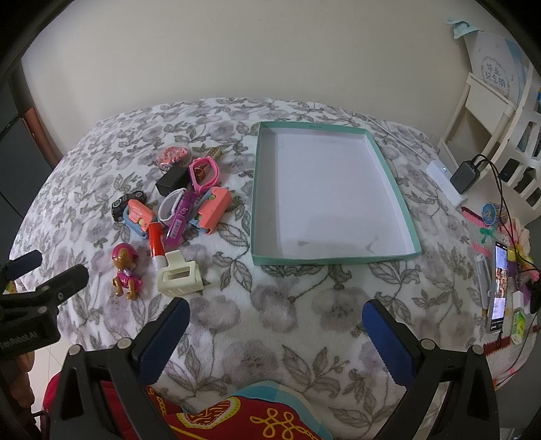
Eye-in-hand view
Assess if pixel (x=292, y=392) is at a larger distance from the camera than pixel (x=312, y=329). (yes/no) No
Which is the more distant of pixel (x=182, y=400) and pixel (x=434, y=221)? pixel (x=434, y=221)
is the camera less than 10 cm away from pixel (x=351, y=325)
(yes/no) No
please estimate depth for pixel (x=242, y=193)
(in centimeters) Leave out the unit. 31.4
Pixel (x=196, y=354) — depth? (in centimeters) Leave out the unit. 19.9
Pixel (x=292, y=392) and pixel (x=312, y=329): distance? (in centimeters) Leave out the unit. 7.6
